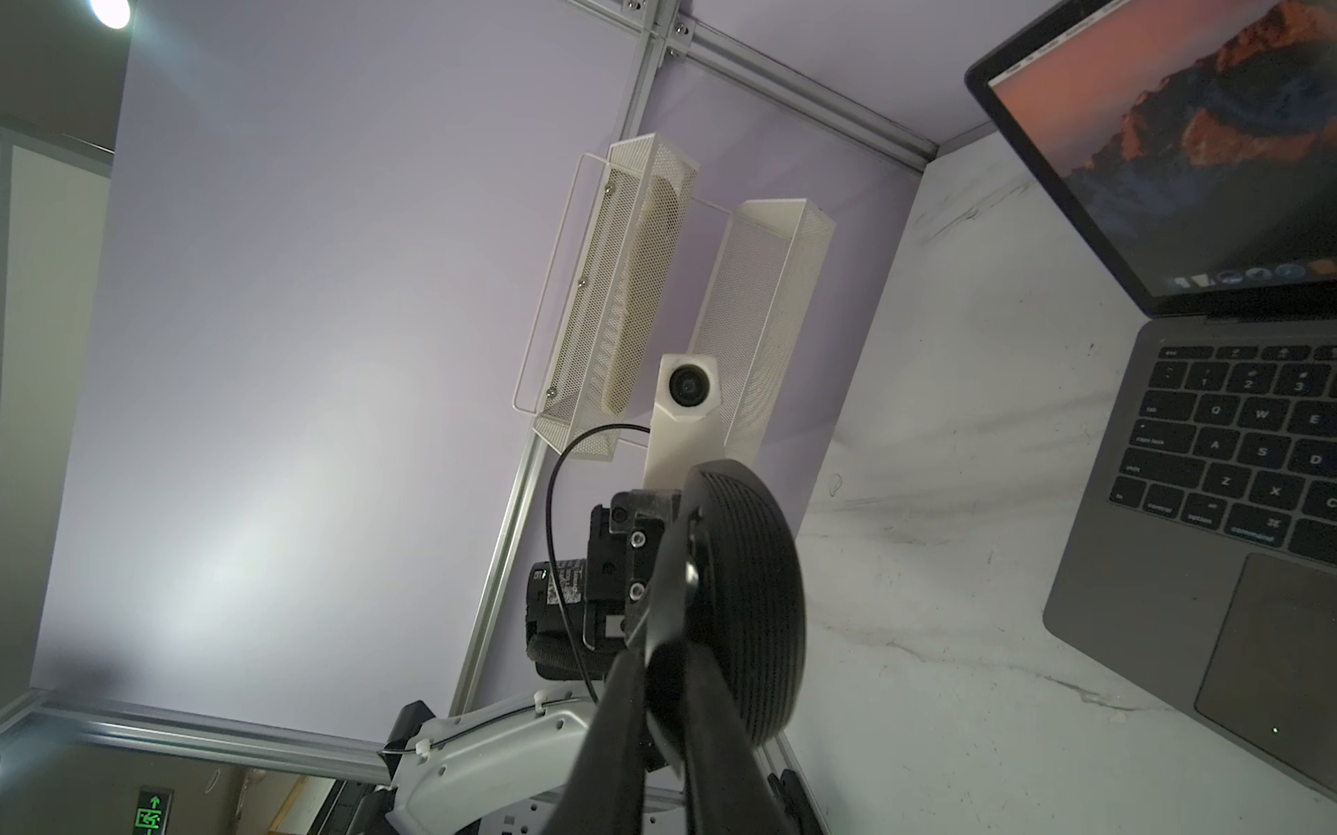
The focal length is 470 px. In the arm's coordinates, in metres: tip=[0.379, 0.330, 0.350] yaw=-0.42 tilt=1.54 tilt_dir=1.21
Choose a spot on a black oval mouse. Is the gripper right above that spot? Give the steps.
Black oval mouse: pixel (753, 600)
Spot straight below the gripper: (769, 703)
Offset right in the image ~ 0.015 m (as if seen from straight overhead; perspective puts the point's pixel left of the landing spot)
Offset up in the image ~ 0.010 m
Image right, in the arm's axes = (cos(yaw), sin(yaw)) = (cos(-0.42), sin(-0.42)) = (0.913, -0.408)
Image up, in the arm's axes = (-sin(yaw), cos(yaw)) = (0.408, 0.913)
Move = offset right * image right + offset up * image up = 0.015 * (0.913, -0.408) + 0.010 * (0.408, 0.913) = (0.018, 0.003) m
Goal = tip + move = (0.379, 0.330) + (0.018, 0.003) = (0.397, 0.333) m
Length of the move = sqrt(0.018**2 + 0.003**2) = 0.018 m
Lined up (within 0.02 m)? 0.018 < 0.02, so yes
